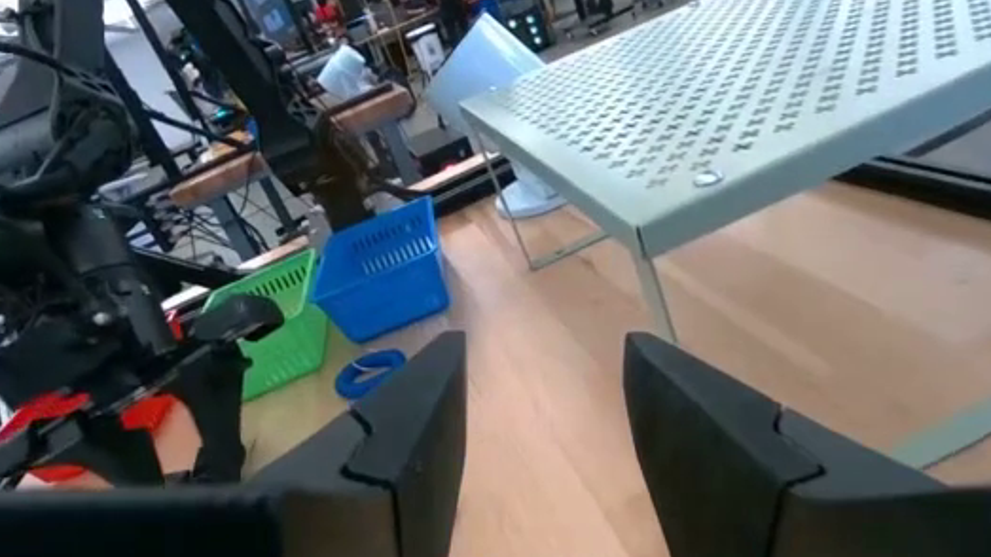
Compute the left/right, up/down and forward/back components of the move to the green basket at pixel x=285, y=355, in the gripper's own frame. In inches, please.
Left by 7.1 inches / down by 7.6 inches / forward by 13.3 inches
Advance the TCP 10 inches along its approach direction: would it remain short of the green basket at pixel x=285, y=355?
Yep
